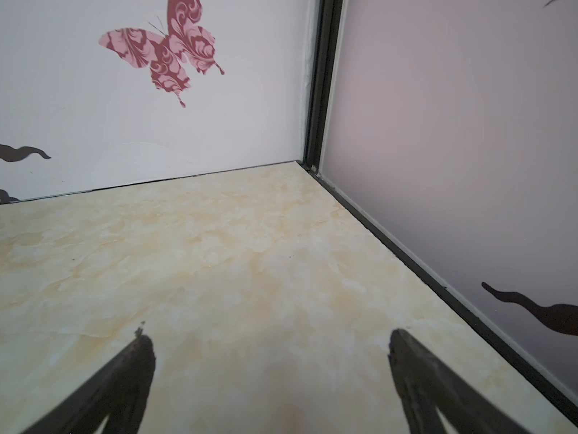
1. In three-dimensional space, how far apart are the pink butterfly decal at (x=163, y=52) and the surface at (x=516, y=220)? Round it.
52 centimeters
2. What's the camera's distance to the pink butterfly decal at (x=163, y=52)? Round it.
38 centimeters
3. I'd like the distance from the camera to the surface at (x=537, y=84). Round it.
22 centimeters
